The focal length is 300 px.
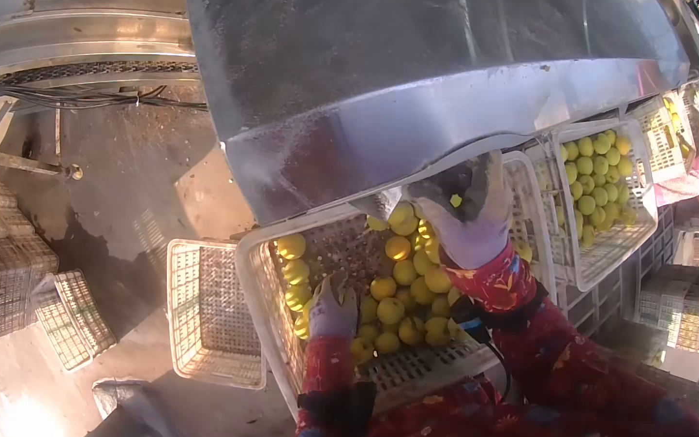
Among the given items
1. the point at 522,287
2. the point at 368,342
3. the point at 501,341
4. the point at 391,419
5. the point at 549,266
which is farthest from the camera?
the point at 368,342

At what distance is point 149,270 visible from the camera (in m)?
1.318

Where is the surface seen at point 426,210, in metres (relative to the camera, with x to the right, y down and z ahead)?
(0.064, -0.006, 0.245)

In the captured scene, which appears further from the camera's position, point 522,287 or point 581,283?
point 581,283

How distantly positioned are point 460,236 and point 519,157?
0.331 metres

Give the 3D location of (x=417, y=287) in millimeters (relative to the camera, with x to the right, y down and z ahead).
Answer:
(148, 148, 620)

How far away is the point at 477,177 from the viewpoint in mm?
223

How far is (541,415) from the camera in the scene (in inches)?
7.84

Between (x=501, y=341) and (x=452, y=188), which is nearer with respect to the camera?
(x=452, y=188)

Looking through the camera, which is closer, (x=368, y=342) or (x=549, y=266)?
(x=549, y=266)

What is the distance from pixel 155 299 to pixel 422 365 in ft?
4.752

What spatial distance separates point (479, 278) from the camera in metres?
0.265

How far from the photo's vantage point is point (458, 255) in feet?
0.841

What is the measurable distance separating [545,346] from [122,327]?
2017 mm

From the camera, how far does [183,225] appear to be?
130.1 centimetres

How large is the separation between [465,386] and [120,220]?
1.754 m

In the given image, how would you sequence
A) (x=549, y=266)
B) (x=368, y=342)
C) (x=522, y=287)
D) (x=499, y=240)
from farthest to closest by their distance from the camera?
(x=368, y=342)
(x=549, y=266)
(x=522, y=287)
(x=499, y=240)

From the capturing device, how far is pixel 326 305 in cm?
40.2

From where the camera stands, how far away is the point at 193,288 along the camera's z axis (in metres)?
1.087

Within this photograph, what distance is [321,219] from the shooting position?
1.305ft

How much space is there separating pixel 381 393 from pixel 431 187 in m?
0.403

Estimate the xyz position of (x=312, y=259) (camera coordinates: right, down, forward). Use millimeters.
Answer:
(-82, 91, 653)

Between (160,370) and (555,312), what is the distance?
189.7 centimetres
